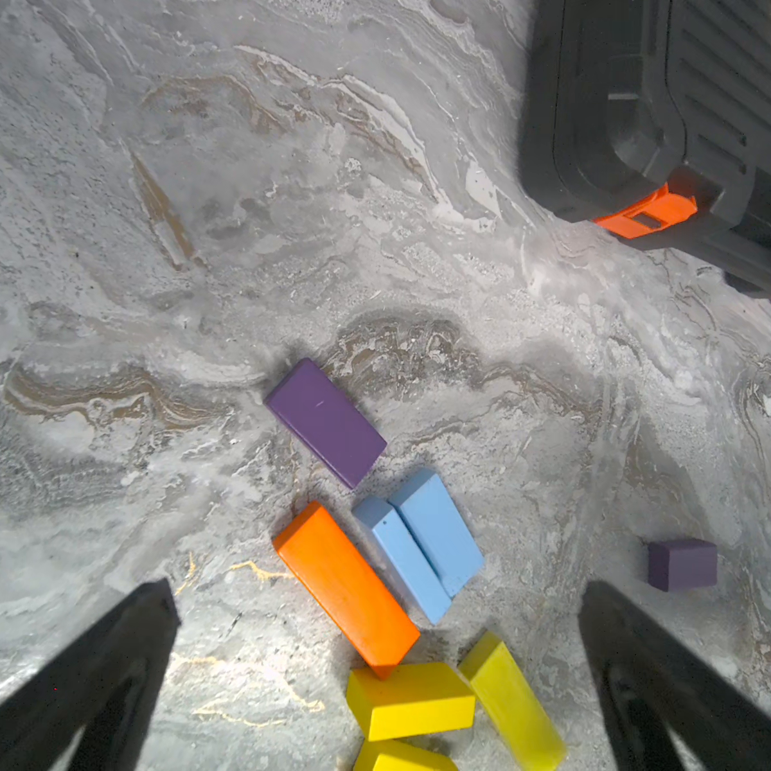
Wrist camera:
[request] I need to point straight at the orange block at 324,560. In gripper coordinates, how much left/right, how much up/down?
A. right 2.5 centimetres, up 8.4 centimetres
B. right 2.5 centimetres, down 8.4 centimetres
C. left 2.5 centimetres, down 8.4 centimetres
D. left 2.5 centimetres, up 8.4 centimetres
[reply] C
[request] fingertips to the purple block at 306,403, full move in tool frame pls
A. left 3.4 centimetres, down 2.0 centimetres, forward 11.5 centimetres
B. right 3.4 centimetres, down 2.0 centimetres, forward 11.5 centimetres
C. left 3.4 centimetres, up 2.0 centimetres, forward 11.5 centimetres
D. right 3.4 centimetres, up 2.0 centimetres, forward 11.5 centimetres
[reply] A
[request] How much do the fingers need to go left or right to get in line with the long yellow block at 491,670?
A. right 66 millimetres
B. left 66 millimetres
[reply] A
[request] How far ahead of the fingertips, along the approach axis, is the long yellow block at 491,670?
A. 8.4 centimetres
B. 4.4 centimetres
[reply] A
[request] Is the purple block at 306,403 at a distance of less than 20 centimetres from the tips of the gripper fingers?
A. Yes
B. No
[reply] A
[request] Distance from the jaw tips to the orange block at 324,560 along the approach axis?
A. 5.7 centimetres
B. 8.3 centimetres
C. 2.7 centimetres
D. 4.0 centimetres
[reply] B
